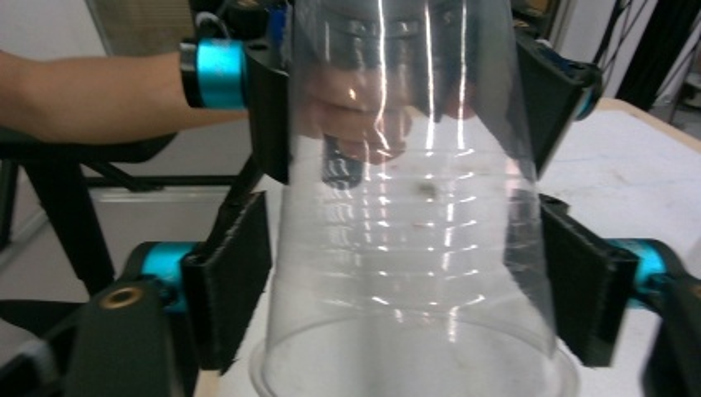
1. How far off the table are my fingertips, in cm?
around 14.1 cm
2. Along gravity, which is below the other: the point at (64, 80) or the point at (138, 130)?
the point at (138, 130)
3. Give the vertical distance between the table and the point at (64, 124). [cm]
around 10.0 cm
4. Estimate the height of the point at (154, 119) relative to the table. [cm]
around 10.4 cm
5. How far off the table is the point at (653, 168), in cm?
around 0.0 cm
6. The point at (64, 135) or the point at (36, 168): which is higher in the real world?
the point at (64, 135)
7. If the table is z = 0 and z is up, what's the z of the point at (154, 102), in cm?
around 11.9 cm
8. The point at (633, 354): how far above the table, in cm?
around 0.0 cm
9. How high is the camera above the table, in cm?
around 20.9 cm
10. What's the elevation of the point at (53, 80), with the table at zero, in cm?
around 13.9 cm
